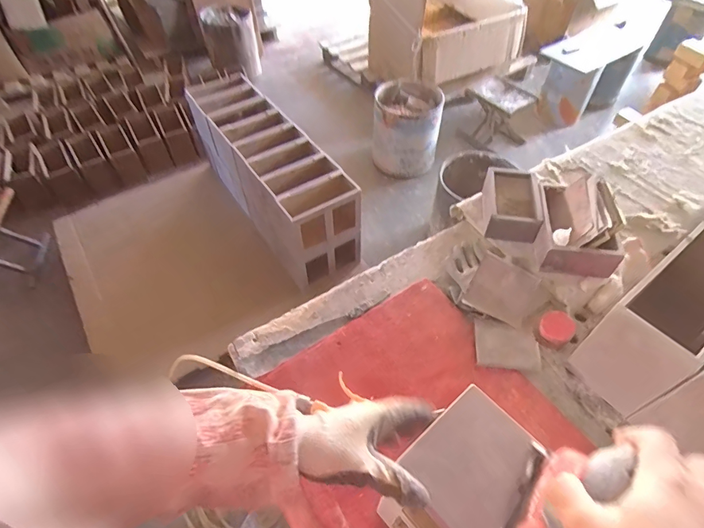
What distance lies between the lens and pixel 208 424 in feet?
1.226

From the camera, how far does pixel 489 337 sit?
0.771 metres

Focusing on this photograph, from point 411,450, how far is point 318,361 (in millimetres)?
371

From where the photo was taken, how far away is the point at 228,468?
0.359 m

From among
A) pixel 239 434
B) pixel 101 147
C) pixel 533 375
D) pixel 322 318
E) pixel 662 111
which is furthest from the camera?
pixel 101 147

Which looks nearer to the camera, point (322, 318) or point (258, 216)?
point (322, 318)

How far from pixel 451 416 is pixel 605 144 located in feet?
3.284

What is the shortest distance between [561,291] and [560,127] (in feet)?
6.730

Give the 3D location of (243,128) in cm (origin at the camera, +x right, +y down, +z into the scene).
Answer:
(-45.8, -57.3, 173.8)

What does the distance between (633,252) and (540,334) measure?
0.288 meters

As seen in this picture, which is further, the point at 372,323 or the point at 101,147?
the point at 101,147

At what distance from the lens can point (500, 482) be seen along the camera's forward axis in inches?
15.38

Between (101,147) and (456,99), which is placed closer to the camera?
(101,147)

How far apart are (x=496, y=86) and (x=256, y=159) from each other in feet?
4.902

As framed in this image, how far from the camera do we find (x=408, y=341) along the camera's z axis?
78.1 cm

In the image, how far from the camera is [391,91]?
2140 mm

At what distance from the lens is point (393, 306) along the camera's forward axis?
0.829m

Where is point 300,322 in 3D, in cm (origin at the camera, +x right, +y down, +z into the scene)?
(-10.2, 11.6, 81.7)

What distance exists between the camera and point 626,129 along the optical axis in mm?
1166

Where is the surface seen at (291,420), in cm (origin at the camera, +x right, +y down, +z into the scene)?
(-5.5, 14.3, 37.4)

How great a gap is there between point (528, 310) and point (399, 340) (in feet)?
0.881

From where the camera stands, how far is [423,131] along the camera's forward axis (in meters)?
2.088

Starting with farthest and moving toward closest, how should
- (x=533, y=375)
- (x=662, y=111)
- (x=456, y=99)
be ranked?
1. (x=456, y=99)
2. (x=662, y=111)
3. (x=533, y=375)
